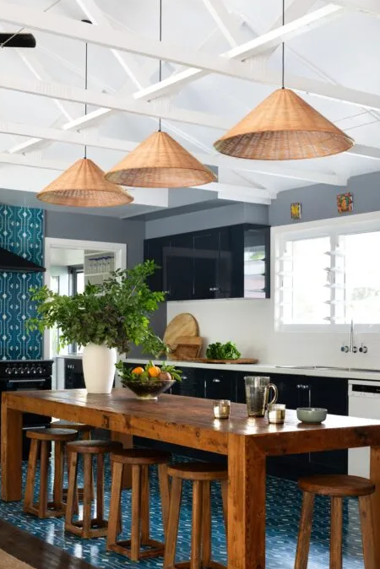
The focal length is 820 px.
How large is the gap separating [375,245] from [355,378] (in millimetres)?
1607

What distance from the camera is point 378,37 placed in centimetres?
565

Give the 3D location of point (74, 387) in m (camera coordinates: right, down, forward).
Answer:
(-1.32, 1.18, 9.33)

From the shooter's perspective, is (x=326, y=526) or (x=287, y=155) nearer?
(x=287, y=155)

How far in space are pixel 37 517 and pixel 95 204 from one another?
83.0 inches

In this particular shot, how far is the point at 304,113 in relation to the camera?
11.5ft

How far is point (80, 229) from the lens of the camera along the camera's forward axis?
9134 millimetres

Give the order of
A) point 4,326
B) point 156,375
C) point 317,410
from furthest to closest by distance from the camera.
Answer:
point 4,326, point 156,375, point 317,410

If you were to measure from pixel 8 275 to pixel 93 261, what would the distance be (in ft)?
6.01

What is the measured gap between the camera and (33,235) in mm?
8753

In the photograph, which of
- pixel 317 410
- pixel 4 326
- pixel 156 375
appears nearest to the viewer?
pixel 317 410

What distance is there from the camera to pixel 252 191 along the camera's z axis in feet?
26.2

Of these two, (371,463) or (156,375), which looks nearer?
(371,463)

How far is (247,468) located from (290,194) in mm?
5007

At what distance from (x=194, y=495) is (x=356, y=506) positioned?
2.31 m

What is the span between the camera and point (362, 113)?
21.6ft

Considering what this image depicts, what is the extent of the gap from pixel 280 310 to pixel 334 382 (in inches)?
72.6

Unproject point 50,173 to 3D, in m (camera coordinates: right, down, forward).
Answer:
(-1.31, -1.04, 7.73)

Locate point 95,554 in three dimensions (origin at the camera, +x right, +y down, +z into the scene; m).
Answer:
(-0.53, 1.50, 4.48)

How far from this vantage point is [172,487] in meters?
4.10

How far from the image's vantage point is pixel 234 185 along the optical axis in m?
7.88

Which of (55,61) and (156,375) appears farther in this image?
(55,61)

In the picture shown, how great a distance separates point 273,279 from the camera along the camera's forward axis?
27.2 ft
